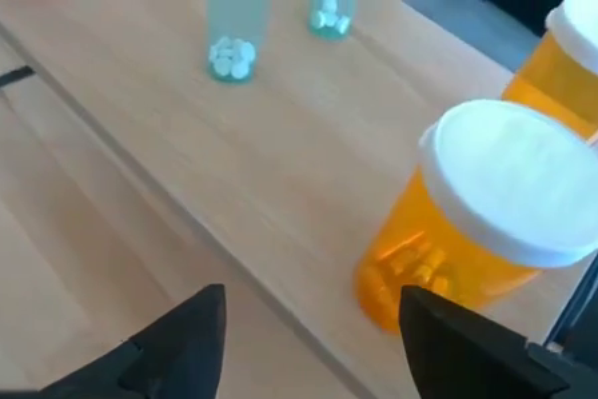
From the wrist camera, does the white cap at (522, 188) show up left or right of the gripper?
right
